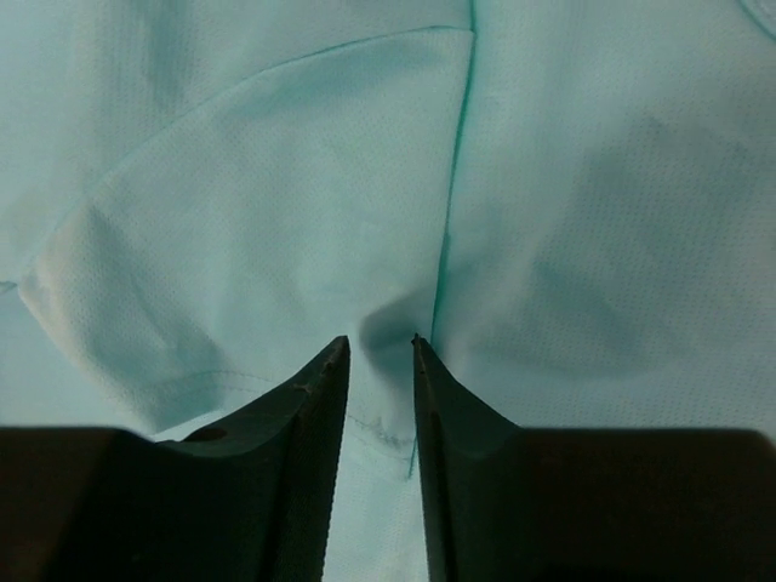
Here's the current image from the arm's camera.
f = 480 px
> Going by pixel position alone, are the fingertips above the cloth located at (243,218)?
nope
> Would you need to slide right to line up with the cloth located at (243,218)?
nope
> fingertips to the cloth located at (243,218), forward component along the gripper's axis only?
roughly 3.8 cm
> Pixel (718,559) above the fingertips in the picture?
nope
